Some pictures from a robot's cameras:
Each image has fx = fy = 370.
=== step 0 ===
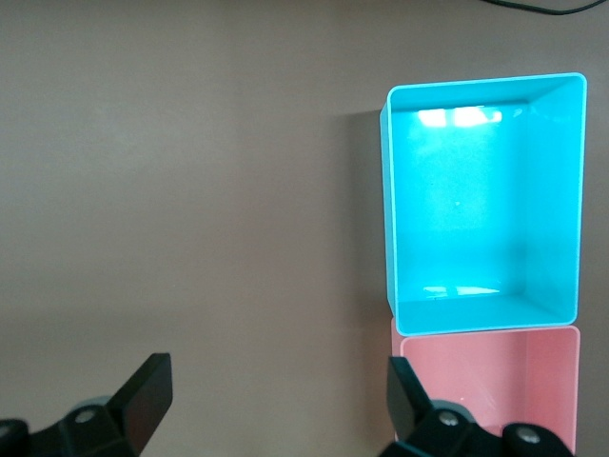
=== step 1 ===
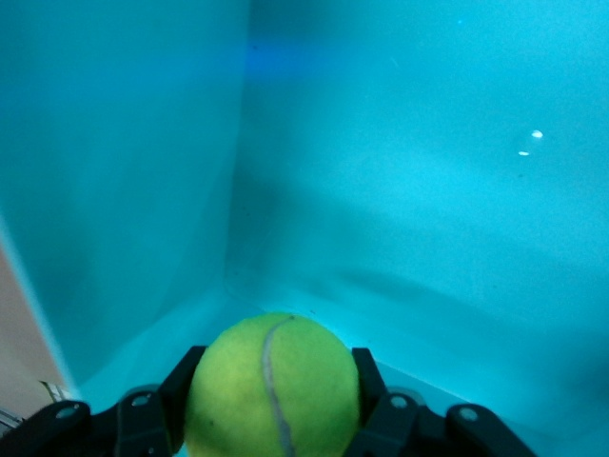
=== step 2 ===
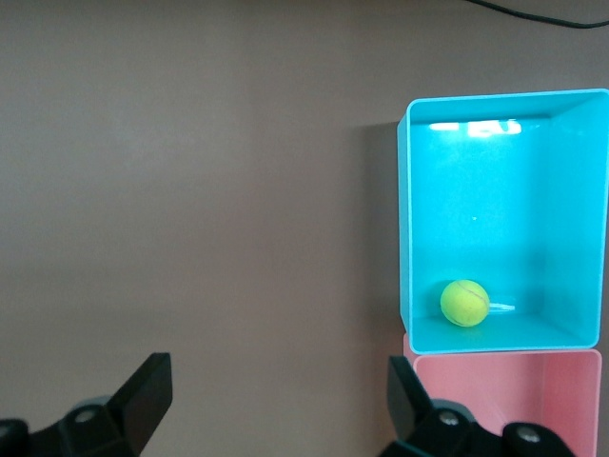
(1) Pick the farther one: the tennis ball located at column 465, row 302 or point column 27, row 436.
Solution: The tennis ball located at column 465, row 302
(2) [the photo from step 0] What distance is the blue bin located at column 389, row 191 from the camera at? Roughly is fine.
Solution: 51 cm
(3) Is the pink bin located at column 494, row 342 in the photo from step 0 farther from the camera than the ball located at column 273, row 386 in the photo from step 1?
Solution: Yes
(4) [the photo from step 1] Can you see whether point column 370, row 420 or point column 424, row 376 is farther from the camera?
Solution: Point column 424, row 376
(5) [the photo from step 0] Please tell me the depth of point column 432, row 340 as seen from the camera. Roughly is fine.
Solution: 59 cm
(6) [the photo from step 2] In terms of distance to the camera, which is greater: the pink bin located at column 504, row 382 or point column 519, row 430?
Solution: The pink bin located at column 504, row 382
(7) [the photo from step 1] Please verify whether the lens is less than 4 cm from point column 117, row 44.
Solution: No
